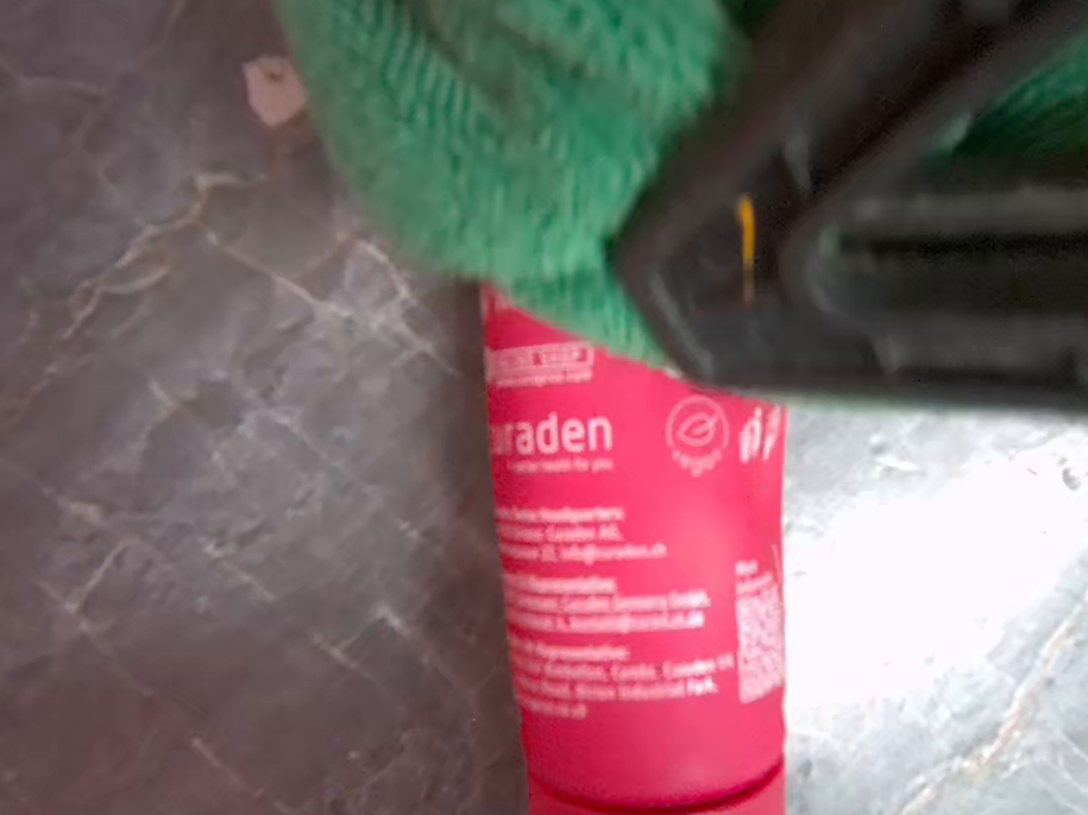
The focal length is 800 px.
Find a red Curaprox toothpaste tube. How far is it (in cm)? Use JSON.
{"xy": [637, 467], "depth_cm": 7.5}
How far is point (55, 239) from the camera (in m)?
0.090
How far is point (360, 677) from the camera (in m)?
0.100
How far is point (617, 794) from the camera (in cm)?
7.7
